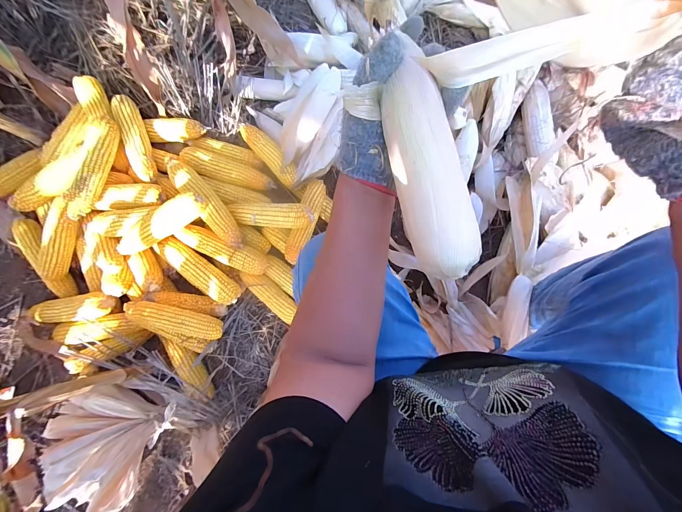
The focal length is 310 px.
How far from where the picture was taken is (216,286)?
0.69m

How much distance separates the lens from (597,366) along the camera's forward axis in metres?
0.39

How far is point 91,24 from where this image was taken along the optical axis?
2.447 feet

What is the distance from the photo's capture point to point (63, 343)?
0.74m

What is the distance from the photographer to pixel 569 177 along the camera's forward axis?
0.70m

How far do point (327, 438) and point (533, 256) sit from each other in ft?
2.28

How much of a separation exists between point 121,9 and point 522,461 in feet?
2.88

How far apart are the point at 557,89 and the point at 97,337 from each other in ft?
3.98

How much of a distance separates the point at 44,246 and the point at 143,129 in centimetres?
34.9

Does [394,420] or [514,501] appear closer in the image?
[514,501]

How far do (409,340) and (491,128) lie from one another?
1.936 feet

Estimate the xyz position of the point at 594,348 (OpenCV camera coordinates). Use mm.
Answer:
(329, 120, 397)

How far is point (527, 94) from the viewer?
0.74 metres

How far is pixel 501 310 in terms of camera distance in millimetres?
699

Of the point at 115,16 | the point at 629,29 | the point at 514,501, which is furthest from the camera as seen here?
the point at 115,16

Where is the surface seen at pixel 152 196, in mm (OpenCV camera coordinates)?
(-441, -138, 712)

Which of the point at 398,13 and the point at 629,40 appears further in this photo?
the point at 398,13

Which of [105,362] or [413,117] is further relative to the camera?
[105,362]

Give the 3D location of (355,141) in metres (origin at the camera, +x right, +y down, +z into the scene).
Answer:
(0.015, -0.112, 0.301)

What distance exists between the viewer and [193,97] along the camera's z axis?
760 millimetres

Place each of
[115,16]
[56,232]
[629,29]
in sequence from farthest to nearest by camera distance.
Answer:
1. [56,232]
2. [115,16]
3. [629,29]

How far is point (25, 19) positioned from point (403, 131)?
122.9 cm

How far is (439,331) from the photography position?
718 millimetres
